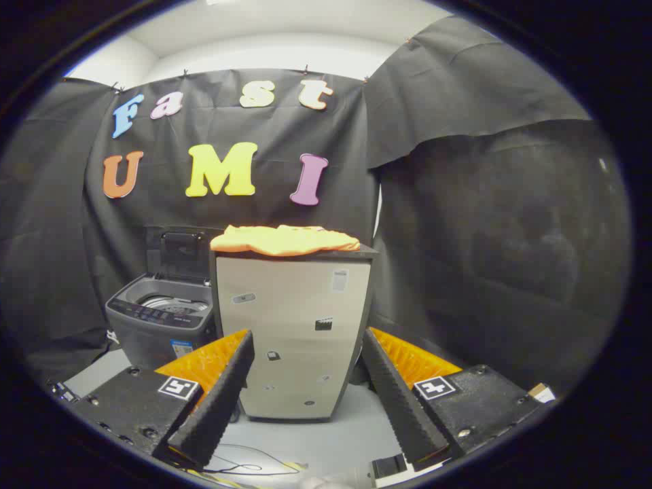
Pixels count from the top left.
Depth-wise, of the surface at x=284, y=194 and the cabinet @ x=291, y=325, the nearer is the cabinet @ x=291, y=325.
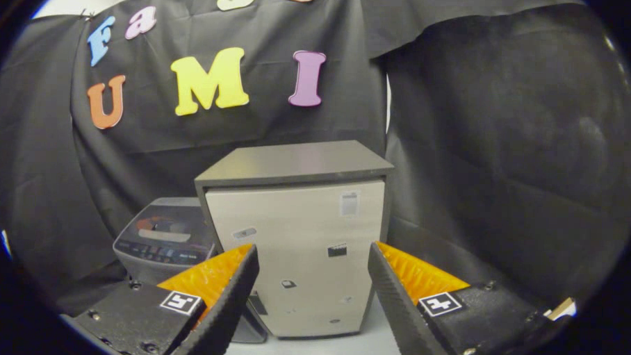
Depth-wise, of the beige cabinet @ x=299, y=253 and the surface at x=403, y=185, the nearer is the beige cabinet @ x=299, y=253.
